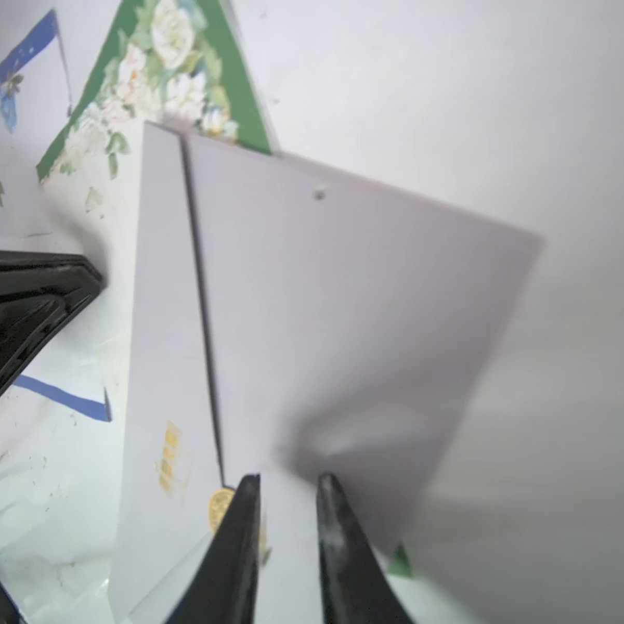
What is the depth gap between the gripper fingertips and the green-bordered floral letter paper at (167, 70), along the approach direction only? About 6.5 cm along the axis.
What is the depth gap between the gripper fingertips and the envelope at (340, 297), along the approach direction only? About 1.7 cm along the axis.
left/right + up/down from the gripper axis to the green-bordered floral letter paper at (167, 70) Go 3.9 cm left and 9.9 cm up.
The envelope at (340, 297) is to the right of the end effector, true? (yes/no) Yes.
